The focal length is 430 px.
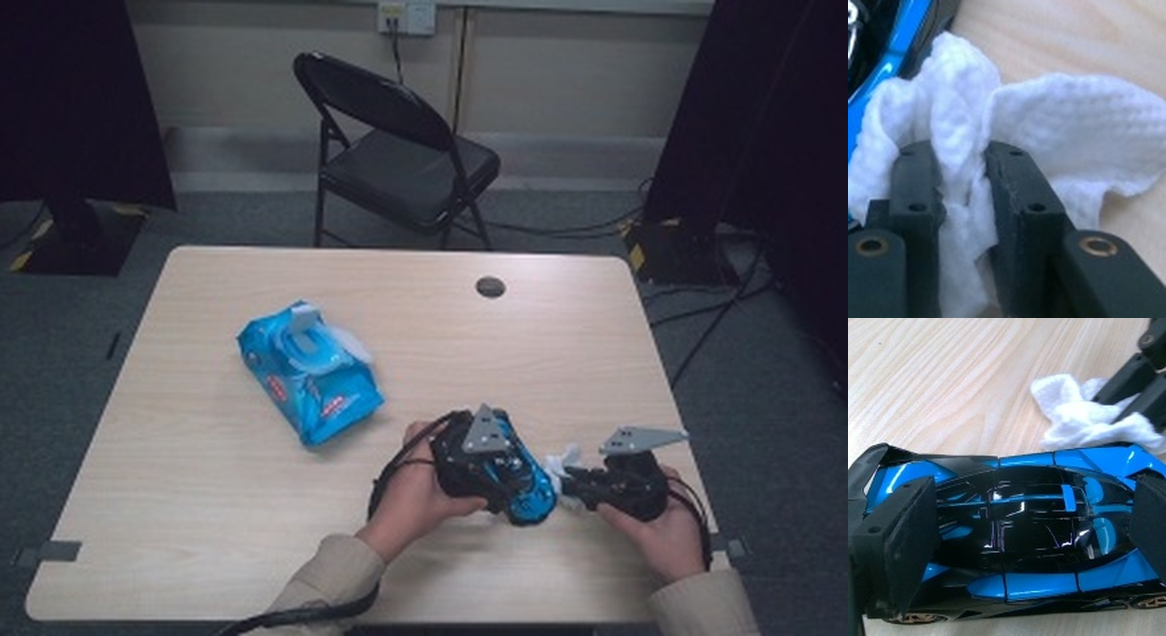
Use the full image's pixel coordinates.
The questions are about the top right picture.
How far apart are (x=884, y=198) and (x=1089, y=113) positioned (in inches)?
1.77

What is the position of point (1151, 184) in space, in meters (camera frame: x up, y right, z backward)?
(-0.007, 0.036, -0.120)

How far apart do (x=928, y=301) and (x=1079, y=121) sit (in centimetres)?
4.8

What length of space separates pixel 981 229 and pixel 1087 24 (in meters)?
0.096

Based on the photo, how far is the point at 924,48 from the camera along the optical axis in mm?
122

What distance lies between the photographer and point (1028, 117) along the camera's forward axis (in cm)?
9.0

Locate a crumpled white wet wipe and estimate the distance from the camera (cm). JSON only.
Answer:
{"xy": [1056, 133], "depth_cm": 9.3}

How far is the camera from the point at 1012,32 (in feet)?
0.485

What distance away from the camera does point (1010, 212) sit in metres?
0.070

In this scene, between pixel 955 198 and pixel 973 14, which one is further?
pixel 973 14

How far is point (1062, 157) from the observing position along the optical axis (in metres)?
0.095

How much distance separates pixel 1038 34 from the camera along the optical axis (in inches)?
5.80

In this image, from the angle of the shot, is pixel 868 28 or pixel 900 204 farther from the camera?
pixel 868 28

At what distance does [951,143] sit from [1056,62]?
2.74 inches

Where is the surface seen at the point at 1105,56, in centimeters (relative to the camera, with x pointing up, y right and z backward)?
(3.2, 3.0, -14.3)

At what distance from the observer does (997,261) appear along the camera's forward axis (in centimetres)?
7.7

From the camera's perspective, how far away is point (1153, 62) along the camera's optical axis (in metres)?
0.142

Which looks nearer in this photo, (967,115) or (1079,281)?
(1079,281)
